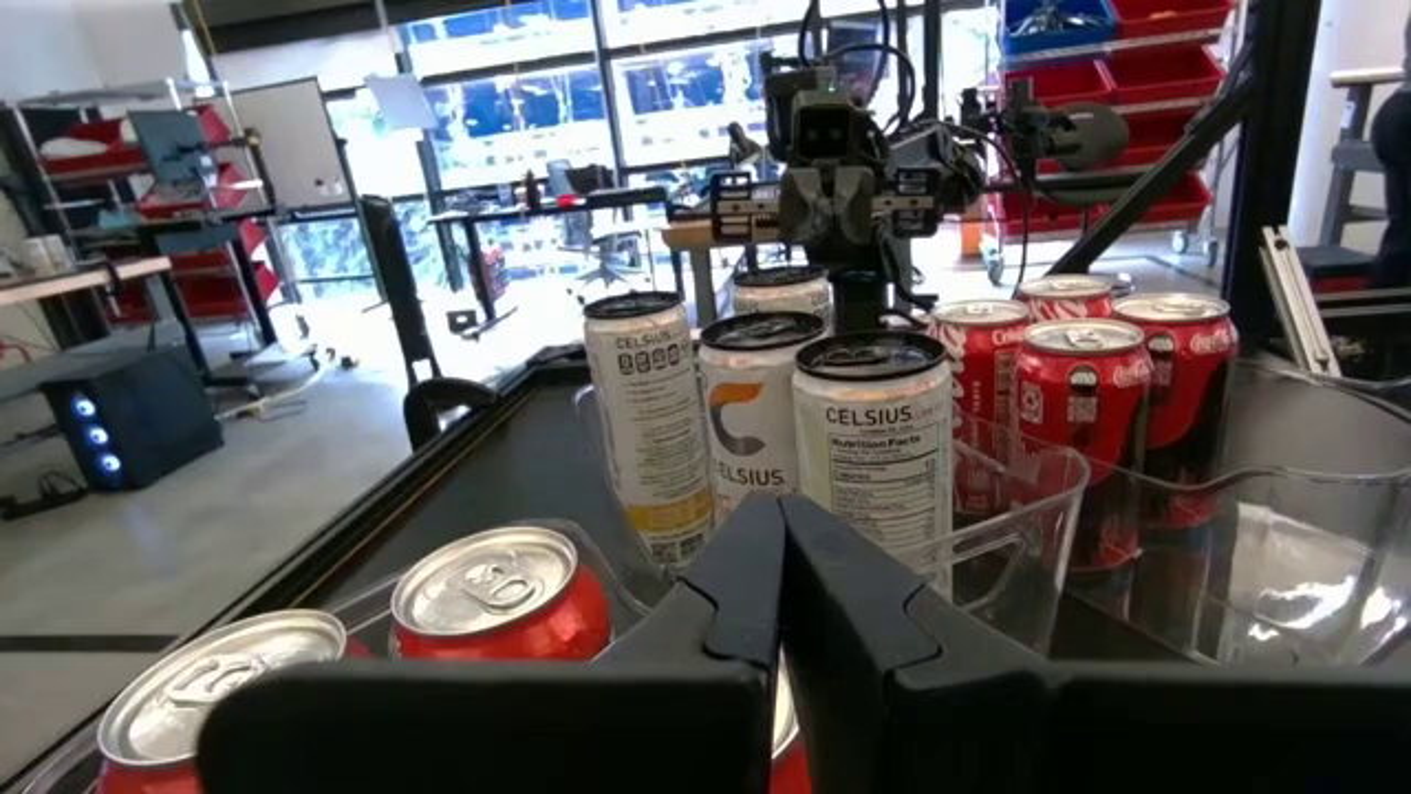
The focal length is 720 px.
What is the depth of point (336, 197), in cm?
335.0
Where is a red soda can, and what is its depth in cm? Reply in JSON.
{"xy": [155, 717], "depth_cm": 18.5}
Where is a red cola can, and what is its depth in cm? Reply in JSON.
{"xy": [1085, 362], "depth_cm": 35.5}
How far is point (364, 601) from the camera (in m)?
0.451
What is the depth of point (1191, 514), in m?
0.336
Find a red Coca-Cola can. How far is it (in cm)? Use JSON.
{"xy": [501, 598], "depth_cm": 23.1}
